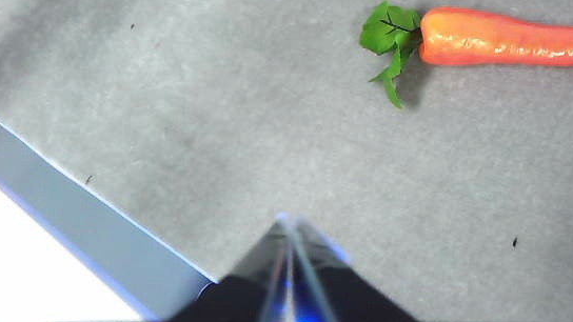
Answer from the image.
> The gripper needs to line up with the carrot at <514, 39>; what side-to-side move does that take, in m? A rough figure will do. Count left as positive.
-0.15
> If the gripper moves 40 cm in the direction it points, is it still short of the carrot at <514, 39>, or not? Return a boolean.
false
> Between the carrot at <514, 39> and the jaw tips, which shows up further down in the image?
the jaw tips
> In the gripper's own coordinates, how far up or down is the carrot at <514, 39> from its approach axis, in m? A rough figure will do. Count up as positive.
0.02
